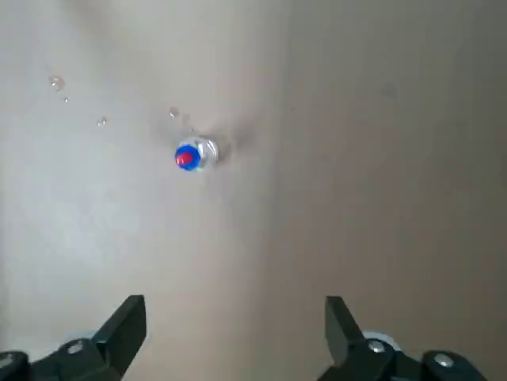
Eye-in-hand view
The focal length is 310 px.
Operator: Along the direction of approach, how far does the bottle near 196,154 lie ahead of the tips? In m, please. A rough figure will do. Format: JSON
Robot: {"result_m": 0.31}
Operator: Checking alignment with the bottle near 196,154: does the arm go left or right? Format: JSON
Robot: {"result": "left"}
